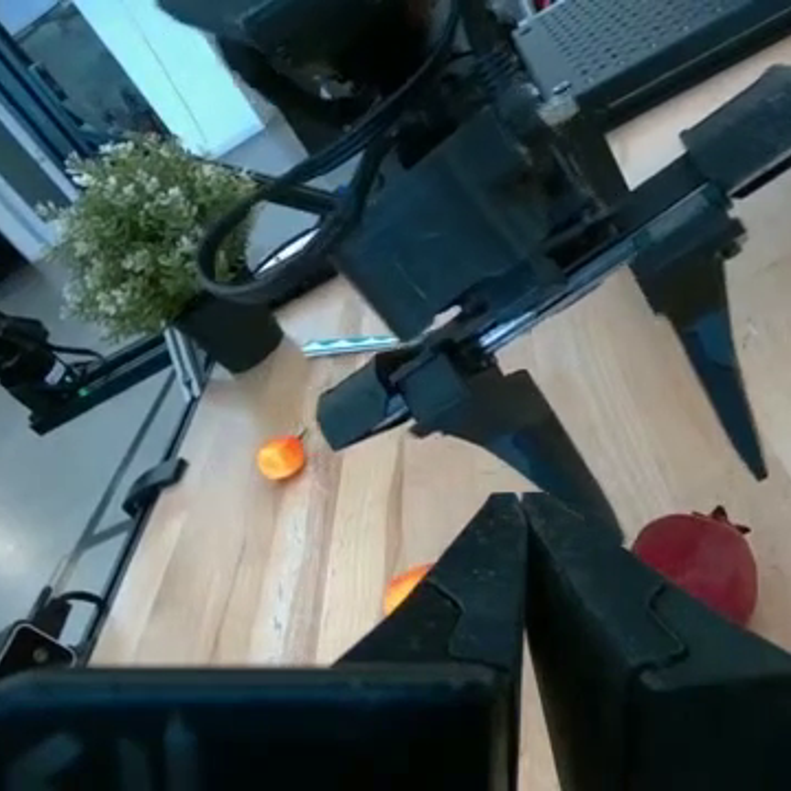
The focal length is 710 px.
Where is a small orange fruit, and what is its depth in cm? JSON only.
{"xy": [280, 453], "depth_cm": 47.5}
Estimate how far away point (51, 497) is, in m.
2.898
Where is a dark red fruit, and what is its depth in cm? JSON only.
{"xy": [691, 546], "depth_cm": 24.4}
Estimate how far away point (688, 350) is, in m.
0.211
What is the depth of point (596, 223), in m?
0.212
